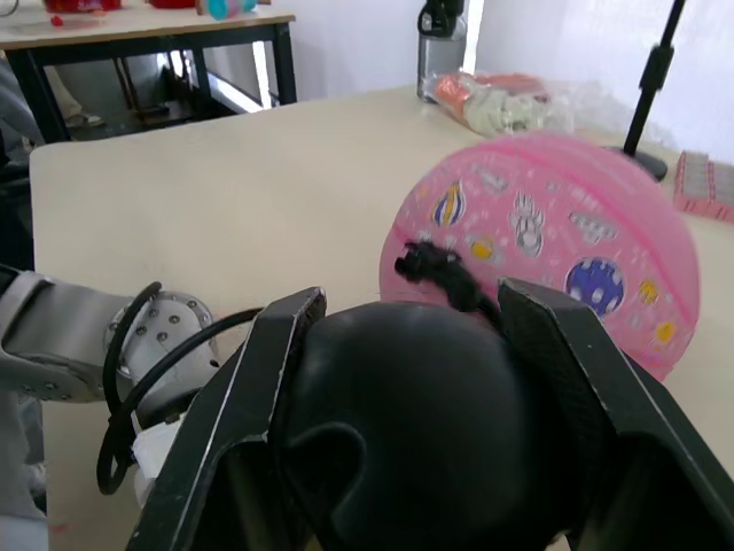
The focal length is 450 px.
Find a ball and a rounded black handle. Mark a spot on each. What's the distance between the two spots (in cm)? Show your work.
Ball: at (549, 230), depth ≈ 19.9 cm
Rounded black handle: at (403, 424), depth ≈ 6.2 cm
Offset across the image ≈ 8.6 cm
Depth offset = 19.9 - 6.2 = 13.7 cm
Straight-line distance = sqrt(offset across the image^2 + depth offset^2) = sqrt(8.6^2 + 13.7^2) = 16.2 cm
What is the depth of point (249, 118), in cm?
81.6
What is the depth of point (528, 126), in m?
0.660
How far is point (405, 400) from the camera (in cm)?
6.3
